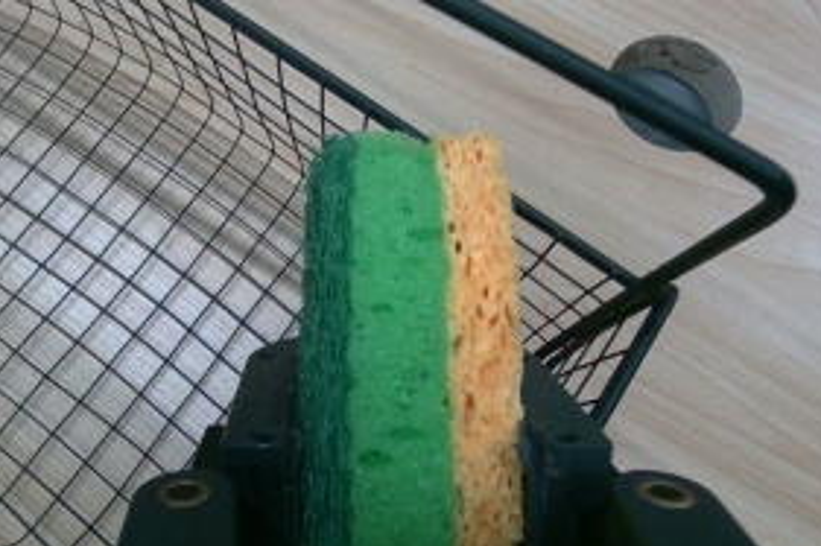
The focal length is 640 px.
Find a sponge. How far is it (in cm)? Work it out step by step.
Position in the image: (404, 424)
Edges: (299, 416), (524, 416)
Size in pixels = 524 − 299 = 225 px
Real size ≈ 2.8 cm
Depth = focal length × real size / size in pixels = 640 × 2.8 / 225 = 8.0 cm
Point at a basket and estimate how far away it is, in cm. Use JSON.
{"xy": [7, 337], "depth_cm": 19.9}
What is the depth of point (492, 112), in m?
0.226
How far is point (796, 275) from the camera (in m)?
0.213
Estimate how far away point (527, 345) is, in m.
0.203
